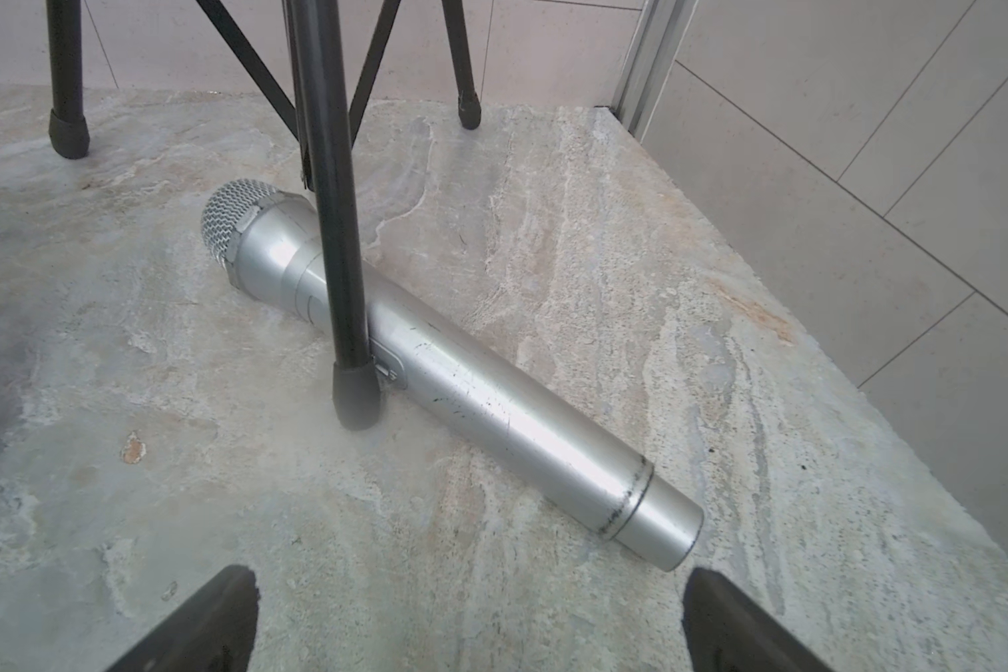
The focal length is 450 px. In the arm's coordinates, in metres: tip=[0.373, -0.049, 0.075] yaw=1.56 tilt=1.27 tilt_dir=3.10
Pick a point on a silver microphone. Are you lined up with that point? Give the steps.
Silver microphone: at (259, 229)
Where the gripper would land if it went straight down: (452, 660)
Offset right in the picture ≈ -0.090 m
Offset up in the picture ≈ 0.128 m
Picture right, in the arm's axes = (cos(yaw), sin(yaw)) = (cos(1.56), sin(1.56)) = (0.011, 1.000)
Picture up, in the arm's axes = (-sin(yaw), cos(yaw)) = (-1.000, 0.011)
Move = offset right × picture right + offset up × picture up = -0.090 × (0.011, 1.000) + 0.128 × (-1.000, 0.011) = (-0.129, -0.089) m
New position = tip + move = (0.373, -0.049) + (-0.129, -0.089) = (0.244, -0.138) m
Distance to move = √((-0.129)² + (-0.089)²) = 0.157 m
Lined up (within 0.02 m)? 0.157 ≥ 0.02, so no
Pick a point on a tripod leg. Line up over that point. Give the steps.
Tripod leg: at (64, 20)
Where the gripper would land if it went straight down: (452, 660)
Offset right in the picture ≈ -0.210 m
Offset up in the picture ≈ 0.228 m
Picture right, in the arm's axes = (cos(yaw), sin(yaw)) = (cos(1.56), sin(1.56)) = (0.011, 1.000)
Picture up, in the arm's axes = (-sin(yaw), cos(yaw)) = (-1.000, 0.011)
Move = offset right × picture right + offset up × picture up = -0.210 × (0.011, 1.000) + 0.228 × (-1.000, 0.011) = (-0.230, -0.207) m
New position = tip + move = (0.373, -0.049) + (-0.230, -0.207) = (0.143, -0.256) m
Distance to move = √((-0.230)² + (-0.207)²) = 0.309 m
Lined up before the move (within 0.02 m)? 0.309 ≥ 0.02, so no
